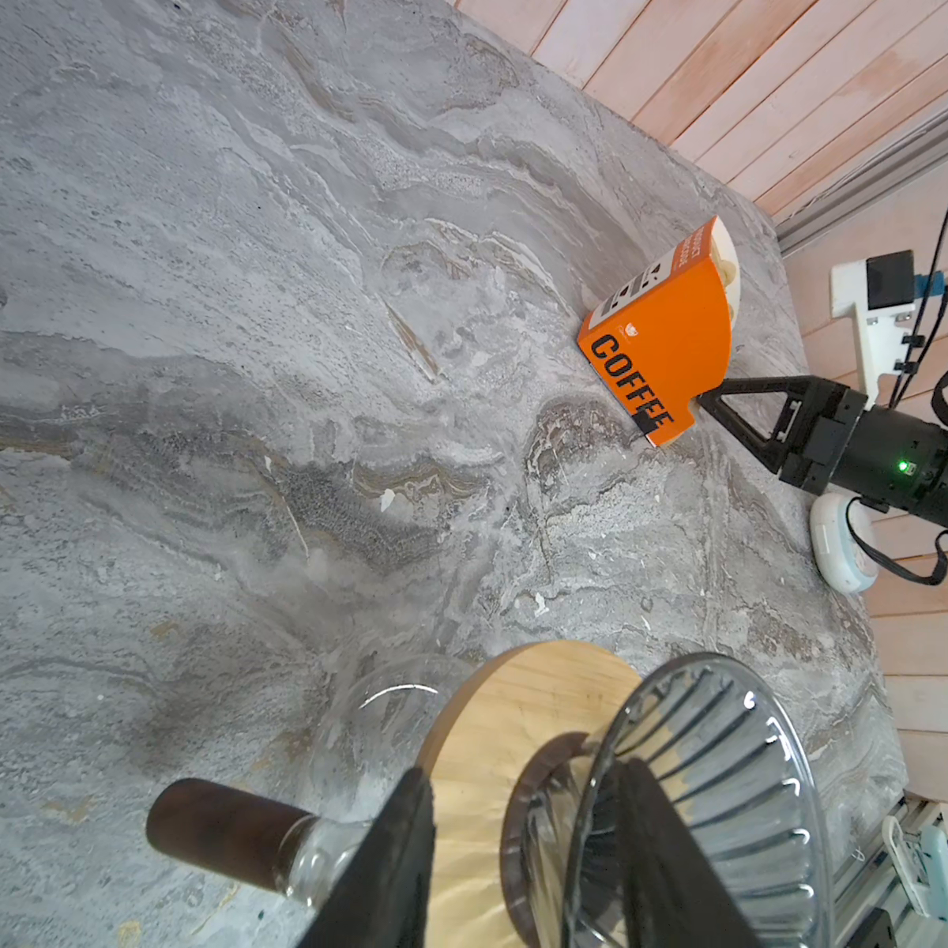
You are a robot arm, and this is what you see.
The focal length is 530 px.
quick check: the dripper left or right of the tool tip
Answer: Right.
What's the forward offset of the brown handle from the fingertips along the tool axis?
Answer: Around 4.5 cm.
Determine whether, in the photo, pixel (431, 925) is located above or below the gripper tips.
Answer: Below.
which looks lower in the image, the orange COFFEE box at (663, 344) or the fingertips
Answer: The fingertips.
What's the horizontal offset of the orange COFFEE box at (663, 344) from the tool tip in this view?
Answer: 10.6 cm right.
